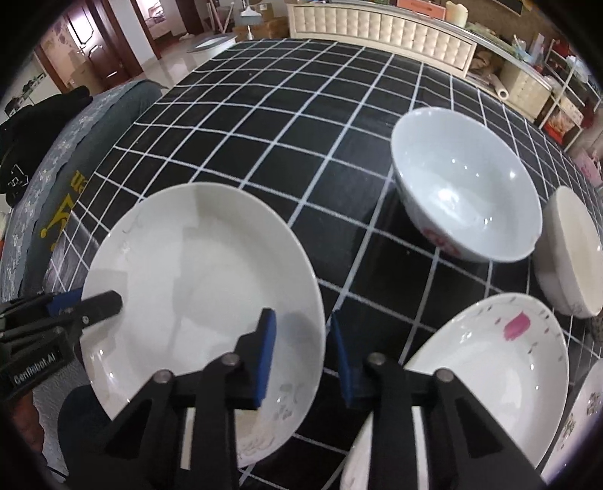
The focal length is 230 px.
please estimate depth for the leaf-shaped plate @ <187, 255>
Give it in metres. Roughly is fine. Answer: There isn't a leaf-shaped plate in this view.
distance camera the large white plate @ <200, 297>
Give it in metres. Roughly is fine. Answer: 0.14 m.
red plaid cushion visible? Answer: No.
